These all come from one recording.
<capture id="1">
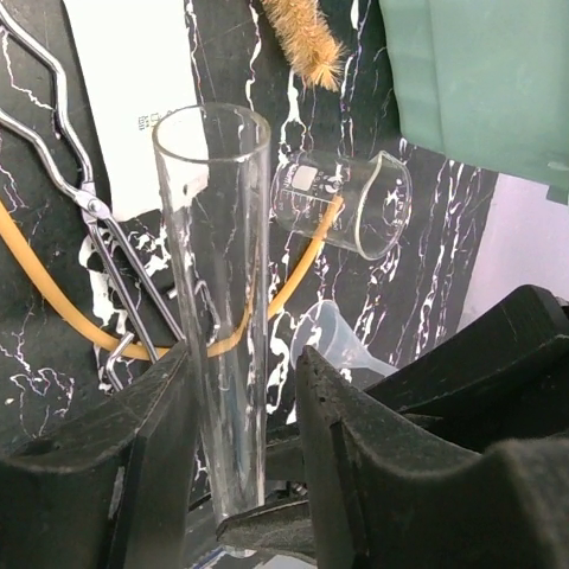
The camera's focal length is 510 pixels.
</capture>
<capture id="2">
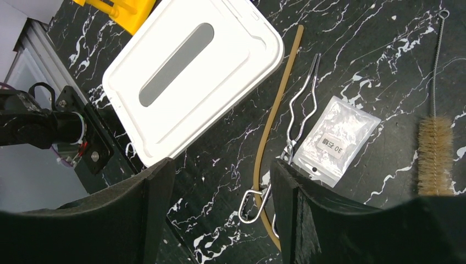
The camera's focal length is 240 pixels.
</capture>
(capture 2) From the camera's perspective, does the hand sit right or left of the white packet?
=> Left.
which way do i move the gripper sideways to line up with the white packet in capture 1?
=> Left.
